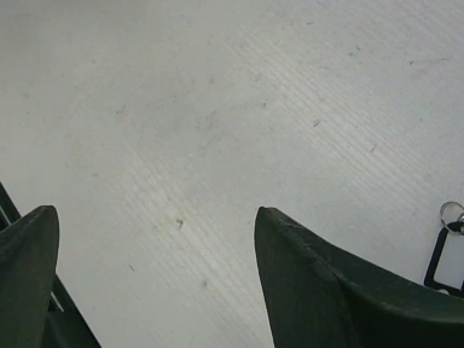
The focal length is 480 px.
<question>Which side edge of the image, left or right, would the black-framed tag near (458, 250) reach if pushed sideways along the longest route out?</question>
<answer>left</answer>
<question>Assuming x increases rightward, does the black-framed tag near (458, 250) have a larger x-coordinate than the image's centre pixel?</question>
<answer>yes</answer>
